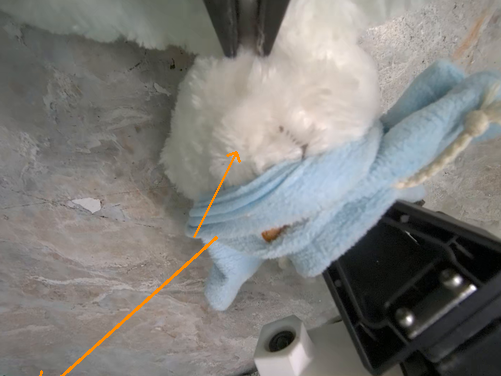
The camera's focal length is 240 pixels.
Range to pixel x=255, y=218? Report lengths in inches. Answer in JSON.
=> {"value_in": 4.1}
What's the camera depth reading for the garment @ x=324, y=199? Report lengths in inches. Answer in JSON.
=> {"value_in": 3.9}
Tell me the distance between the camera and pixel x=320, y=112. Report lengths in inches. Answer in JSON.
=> {"value_in": 3.8}
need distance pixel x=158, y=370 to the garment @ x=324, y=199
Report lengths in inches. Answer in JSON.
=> {"value_in": 16.0}
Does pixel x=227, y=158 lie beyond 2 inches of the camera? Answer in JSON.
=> {"value": true}
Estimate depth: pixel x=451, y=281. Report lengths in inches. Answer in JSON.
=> {"value_in": 3.7}
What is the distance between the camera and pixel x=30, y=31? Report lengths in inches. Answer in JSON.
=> {"value_in": 5.3}
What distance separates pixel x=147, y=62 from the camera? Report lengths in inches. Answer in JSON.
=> {"value_in": 5.9}
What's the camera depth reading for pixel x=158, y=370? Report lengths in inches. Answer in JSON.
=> {"value_in": 14.5}
